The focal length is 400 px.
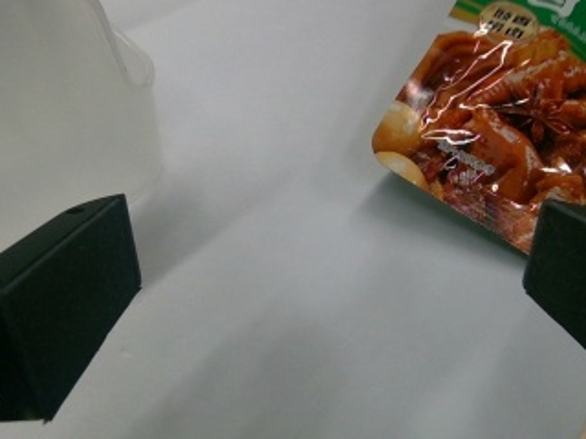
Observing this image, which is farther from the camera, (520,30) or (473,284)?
(520,30)

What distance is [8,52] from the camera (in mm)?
95

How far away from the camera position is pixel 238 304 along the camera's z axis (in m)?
0.146

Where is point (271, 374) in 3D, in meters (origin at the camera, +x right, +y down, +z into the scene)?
(-0.007, 0.051, 0.132)

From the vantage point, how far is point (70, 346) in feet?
0.227

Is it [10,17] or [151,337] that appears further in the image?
[151,337]

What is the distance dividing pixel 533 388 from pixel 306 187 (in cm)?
11.5

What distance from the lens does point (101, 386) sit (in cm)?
12.9

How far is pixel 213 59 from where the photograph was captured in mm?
234

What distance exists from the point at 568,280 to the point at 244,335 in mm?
100

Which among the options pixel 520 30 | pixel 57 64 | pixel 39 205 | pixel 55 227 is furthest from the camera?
pixel 520 30

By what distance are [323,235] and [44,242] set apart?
0.364ft

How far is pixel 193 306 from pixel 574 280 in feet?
0.382

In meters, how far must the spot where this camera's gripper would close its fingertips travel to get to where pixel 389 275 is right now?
0.054

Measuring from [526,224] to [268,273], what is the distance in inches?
4.27

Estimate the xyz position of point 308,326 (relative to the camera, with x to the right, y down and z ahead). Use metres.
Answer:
(0.006, 0.038, 0.142)

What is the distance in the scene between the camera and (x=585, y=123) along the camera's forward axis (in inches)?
7.05

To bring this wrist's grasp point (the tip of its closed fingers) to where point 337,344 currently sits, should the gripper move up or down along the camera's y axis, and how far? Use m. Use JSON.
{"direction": "down", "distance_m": 0.042}

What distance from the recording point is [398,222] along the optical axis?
0.170 meters

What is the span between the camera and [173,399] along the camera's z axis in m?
0.127

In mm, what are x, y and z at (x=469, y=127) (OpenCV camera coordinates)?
(82, -43, 182)

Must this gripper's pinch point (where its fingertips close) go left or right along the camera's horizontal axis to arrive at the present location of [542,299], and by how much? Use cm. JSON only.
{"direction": "right", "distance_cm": 3.8}

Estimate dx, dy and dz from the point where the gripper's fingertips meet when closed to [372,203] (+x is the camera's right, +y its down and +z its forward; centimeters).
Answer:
(2.2, -0.9, 6.4)

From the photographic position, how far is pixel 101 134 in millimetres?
132

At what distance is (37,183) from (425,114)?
161 millimetres

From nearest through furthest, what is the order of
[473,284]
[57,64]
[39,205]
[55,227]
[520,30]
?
[55,227], [57,64], [39,205], [473,284], [520,30]

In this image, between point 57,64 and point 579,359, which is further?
point 579,359
